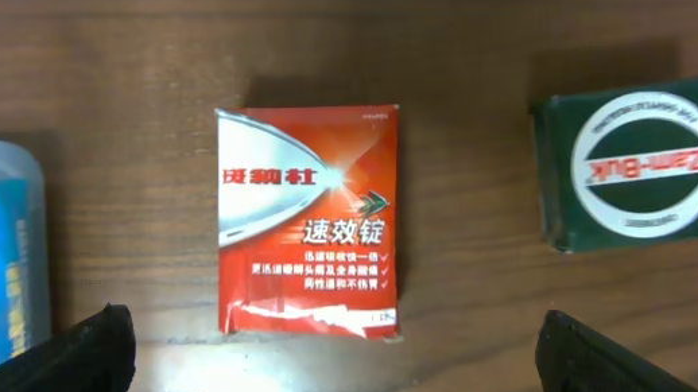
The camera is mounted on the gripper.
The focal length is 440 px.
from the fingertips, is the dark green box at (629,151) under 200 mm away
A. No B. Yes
B.

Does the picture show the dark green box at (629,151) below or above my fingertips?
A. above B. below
A.

